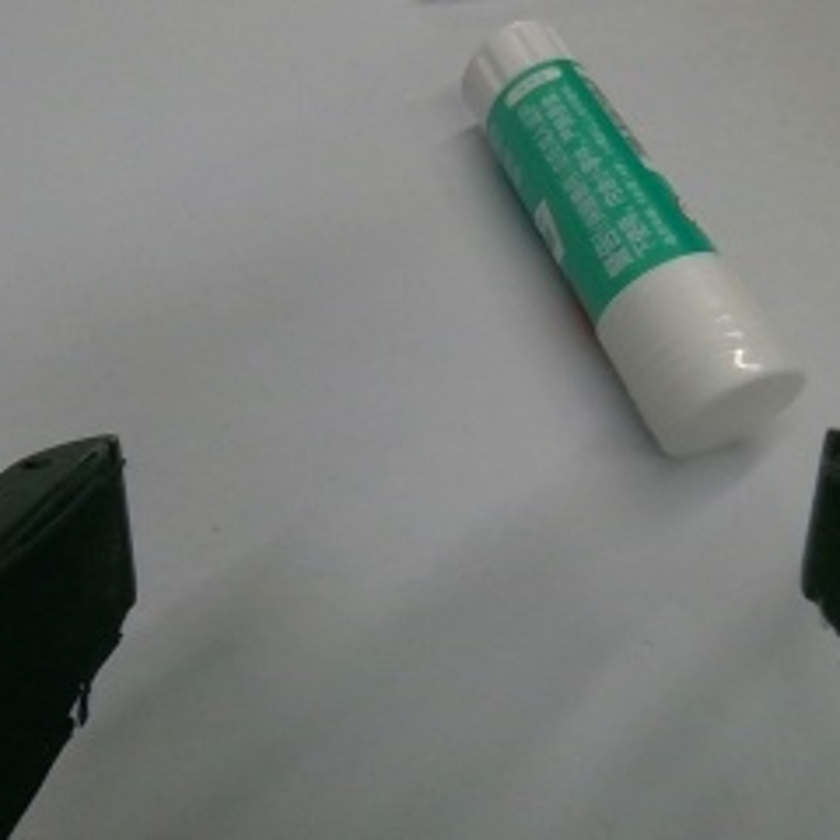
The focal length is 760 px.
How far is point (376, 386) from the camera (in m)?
0.144
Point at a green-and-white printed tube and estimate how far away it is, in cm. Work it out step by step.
Location: (694, 351)
Endpoints: (563, 273), (676, 196)
Span in the image = √((676 − 563)² + (273 − 196)²) = 137 px
Actual span ≈ 2.4 cm
Distance = focal length × actual span ÷ span in the image = 760 × 2.4 ÷ 137 = 13.3 cm
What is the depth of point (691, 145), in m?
0.182
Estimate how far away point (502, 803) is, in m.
0.109
